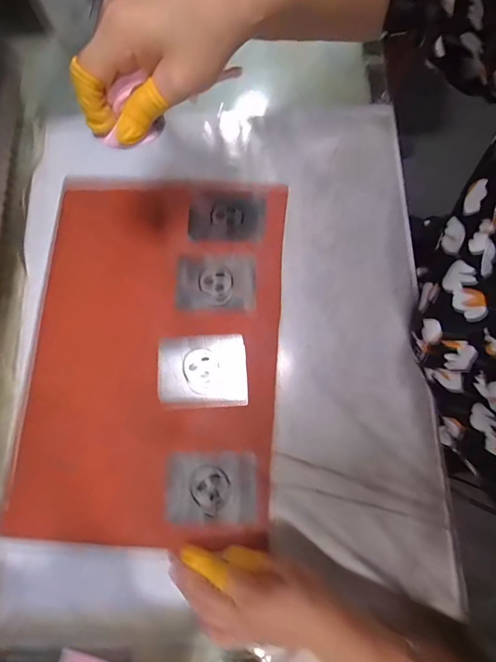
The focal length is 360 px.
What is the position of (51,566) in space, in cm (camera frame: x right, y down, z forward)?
(-18.6, 22.3, 34.2)

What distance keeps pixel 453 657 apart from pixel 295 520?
0.159m

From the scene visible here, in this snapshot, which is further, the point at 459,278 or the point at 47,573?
the point at 47,573

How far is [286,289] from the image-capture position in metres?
0.392

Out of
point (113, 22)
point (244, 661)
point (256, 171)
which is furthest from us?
point (256, 171)

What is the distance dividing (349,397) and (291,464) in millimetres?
89

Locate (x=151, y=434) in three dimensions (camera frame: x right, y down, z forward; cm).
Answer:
(-9.7, 10.4, 36.3)

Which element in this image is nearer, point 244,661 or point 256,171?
point 244,661

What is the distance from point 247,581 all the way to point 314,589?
5.7 centimetres

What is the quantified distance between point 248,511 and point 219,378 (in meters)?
0.130

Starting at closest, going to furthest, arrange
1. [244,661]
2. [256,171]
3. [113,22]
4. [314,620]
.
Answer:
1. [113,22]
2. [314,620]
3. [244,661]
4. [256,171]

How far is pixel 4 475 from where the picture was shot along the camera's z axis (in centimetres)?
36.1

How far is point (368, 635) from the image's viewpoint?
292mm

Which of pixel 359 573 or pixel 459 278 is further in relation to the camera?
pixel 359 573

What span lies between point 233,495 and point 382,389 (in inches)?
7.07

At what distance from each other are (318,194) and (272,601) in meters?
0.407

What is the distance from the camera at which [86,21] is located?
45.3 centimetres

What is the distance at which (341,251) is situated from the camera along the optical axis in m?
0.402

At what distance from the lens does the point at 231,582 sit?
305 mm

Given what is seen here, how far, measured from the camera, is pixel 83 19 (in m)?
0.450

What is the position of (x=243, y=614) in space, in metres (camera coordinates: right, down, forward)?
(-0.004, 0.229, 0.292)

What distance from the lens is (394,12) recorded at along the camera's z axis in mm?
278

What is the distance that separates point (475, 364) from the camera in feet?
0.784
